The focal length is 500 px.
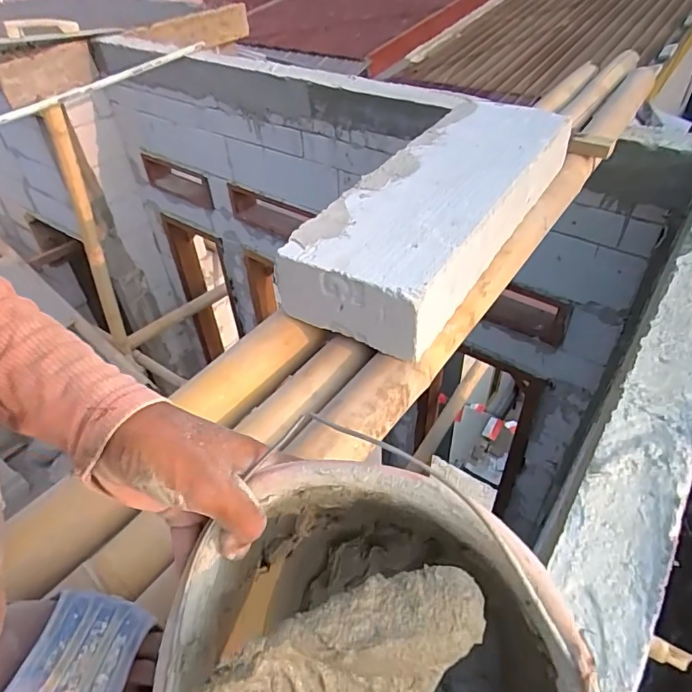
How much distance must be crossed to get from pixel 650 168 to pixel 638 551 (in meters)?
0.927

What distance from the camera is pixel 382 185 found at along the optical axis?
705mm

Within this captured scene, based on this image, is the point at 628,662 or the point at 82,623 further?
the point at 628,662

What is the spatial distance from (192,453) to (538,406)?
1.628 metres

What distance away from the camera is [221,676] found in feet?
0.799

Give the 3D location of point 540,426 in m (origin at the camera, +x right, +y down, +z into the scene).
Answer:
(0.687, 0.284, 1.772)

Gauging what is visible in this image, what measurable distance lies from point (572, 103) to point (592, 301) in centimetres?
52.8

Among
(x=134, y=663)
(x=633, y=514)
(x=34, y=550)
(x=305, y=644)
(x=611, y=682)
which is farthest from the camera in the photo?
(x=633, y=514)

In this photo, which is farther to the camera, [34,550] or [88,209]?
[88,209]

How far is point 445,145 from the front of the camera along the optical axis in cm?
79.7

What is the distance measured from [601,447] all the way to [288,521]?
38.0 cm

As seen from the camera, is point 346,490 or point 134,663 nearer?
point 346,490

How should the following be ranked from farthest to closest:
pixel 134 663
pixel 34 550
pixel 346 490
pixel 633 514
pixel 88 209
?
pixel 88 209, pixel 633 514, pixel 34 550, pixel 134 663, pixel 346 490

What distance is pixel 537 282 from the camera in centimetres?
143.8

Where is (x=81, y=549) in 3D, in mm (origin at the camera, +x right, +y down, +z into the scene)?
(-244, 189, 464)

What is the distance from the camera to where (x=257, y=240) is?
227.9cm

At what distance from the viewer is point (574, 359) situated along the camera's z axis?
1505mm

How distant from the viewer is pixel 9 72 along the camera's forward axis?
2079 mm

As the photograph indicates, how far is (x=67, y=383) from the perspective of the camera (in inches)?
11.33

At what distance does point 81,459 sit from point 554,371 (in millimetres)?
1519

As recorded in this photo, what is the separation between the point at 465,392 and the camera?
6.945ft

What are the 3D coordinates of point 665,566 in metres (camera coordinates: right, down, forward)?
(0.291, 0.201, 0.457)

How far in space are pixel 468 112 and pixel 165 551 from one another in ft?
2.720
